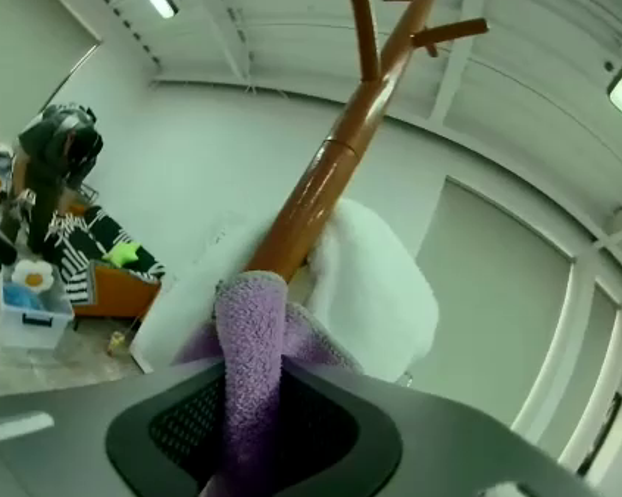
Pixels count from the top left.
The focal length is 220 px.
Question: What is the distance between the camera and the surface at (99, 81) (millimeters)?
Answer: 1665 millimeters

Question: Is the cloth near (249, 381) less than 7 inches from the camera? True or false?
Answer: true

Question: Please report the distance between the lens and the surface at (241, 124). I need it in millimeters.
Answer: 1925 millimeters

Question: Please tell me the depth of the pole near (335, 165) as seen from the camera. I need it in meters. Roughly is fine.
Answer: 0.15 meters

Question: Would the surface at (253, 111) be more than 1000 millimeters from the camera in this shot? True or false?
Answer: true

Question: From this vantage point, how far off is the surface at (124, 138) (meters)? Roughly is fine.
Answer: 2.17 meters

